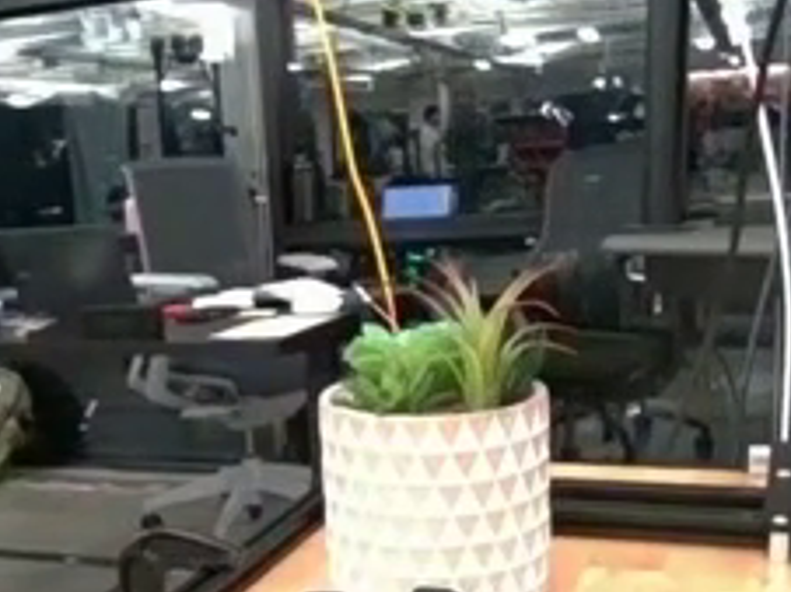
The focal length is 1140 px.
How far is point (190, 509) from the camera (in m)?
3.18
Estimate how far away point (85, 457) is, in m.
3.61
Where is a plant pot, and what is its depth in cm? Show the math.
Pixel: (435, 481)
Edges: (327, 507), (547, 507)
Size in the image = 547 - 327 = 220 px
Real size ≈ 12.4 cm
Depth = focal length × real size / size in the image = 1140 × 12.4 / 220 = 64.3 cm
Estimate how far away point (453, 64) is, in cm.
350.2
